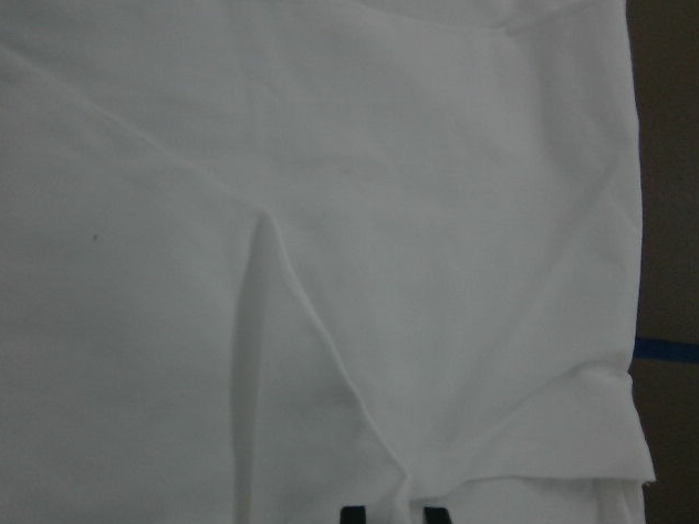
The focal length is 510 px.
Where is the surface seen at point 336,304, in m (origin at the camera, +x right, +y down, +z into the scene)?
(-0.005, 0.015, 0.185)

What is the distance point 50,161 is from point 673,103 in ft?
1.025

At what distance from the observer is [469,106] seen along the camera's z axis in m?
0.227

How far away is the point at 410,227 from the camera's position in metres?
0.204

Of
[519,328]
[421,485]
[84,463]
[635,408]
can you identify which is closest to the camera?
[84,463]

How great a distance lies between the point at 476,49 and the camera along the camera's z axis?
9.28 inches

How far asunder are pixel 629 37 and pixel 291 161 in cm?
22.2

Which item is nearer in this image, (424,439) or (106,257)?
(106,257)

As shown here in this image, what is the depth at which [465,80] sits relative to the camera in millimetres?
229

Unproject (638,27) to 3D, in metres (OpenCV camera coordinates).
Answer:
(0.166, -0.135, 0.291)

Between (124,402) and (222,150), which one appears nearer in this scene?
(124,402)

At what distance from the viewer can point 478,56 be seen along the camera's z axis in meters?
0.235

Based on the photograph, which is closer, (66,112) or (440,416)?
(66,112)

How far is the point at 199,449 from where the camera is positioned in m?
0.159

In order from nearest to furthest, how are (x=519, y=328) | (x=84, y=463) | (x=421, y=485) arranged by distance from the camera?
(x=84, y=463), (x=421, y=485), (x=519, y=328)

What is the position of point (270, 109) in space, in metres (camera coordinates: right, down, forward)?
(-0.030, -0.057, 0.192)

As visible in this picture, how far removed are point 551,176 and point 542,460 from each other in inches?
4.77

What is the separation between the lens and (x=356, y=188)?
19.9 centimetres

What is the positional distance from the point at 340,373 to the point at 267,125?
9.4 cm

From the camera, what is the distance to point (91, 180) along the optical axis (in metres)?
0.163

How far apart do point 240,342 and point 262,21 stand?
123mm

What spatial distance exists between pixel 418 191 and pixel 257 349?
0.298ft

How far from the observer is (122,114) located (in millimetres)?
171
